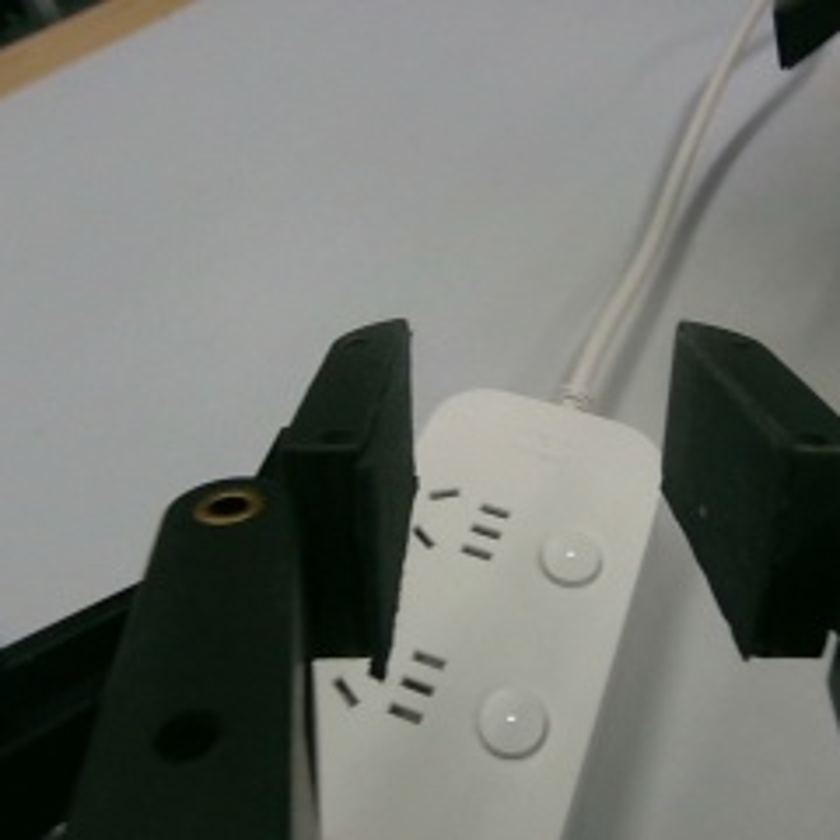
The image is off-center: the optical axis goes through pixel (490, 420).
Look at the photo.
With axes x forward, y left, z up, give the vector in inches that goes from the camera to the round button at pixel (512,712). [6.5, -0.2, -2.5]
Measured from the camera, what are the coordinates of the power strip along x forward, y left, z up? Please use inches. [6.4, 0.3, -2.7]
